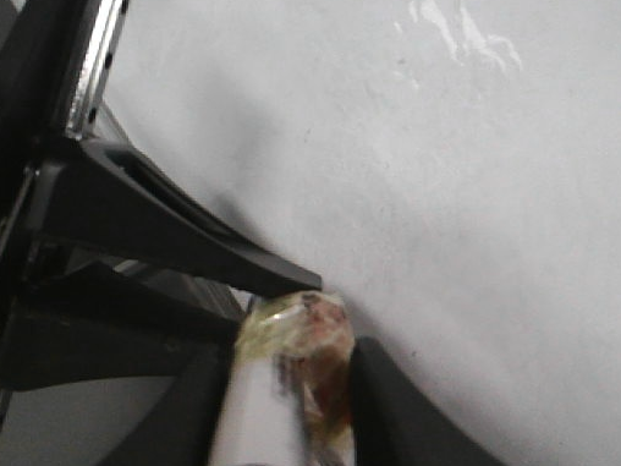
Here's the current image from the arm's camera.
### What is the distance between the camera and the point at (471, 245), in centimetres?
Around 19.4 cm.

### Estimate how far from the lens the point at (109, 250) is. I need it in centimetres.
About 14.3 cm from the camera.

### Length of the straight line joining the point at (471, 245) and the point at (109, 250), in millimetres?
Close to 112 mm.

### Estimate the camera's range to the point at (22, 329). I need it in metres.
Close to 0.148 m.

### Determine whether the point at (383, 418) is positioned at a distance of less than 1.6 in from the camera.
No.

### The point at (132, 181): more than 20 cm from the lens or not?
No.

